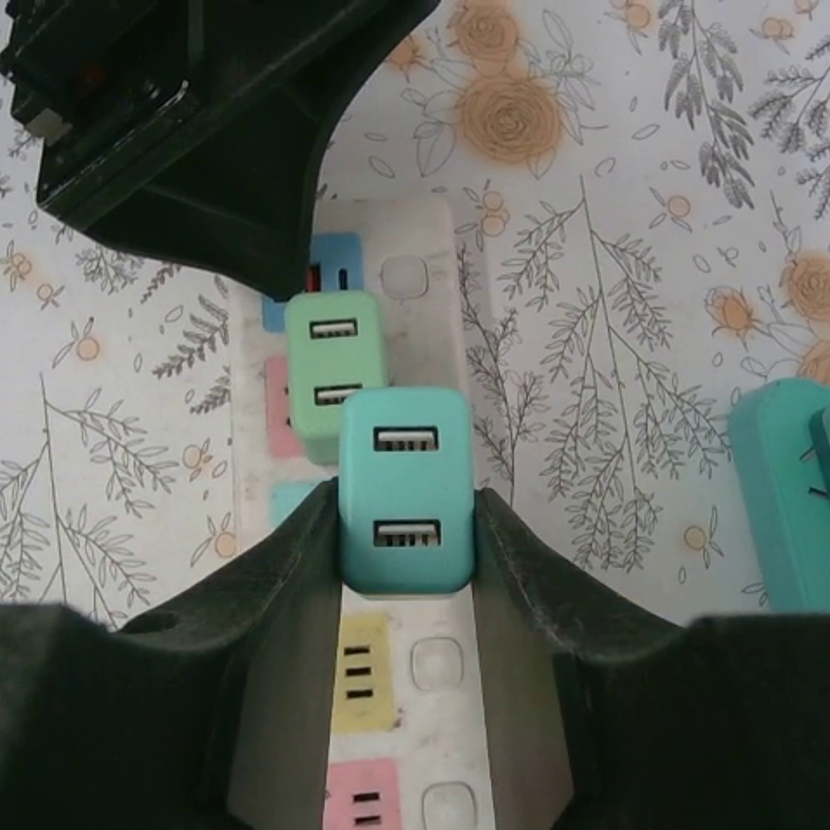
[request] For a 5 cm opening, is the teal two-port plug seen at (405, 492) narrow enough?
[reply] yep
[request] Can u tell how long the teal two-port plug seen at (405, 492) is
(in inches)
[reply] 1.6
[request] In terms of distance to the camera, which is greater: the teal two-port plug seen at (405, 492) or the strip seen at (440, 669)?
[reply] strip
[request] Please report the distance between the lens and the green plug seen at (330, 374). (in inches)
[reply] 6.9
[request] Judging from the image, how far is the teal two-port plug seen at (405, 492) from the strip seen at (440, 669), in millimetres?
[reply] 102
